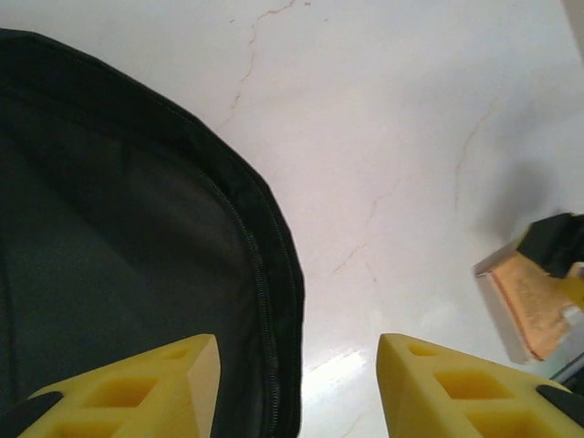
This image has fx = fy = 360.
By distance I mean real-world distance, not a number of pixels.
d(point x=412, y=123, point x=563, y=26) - 32 cm
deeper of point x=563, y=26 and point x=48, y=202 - point x=563, y=26
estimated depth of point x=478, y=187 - 41 cm
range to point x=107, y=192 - 27 cm
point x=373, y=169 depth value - 36 cm
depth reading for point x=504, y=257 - 40 cm
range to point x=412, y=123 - 39 cm
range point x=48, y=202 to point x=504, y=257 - 44 cm
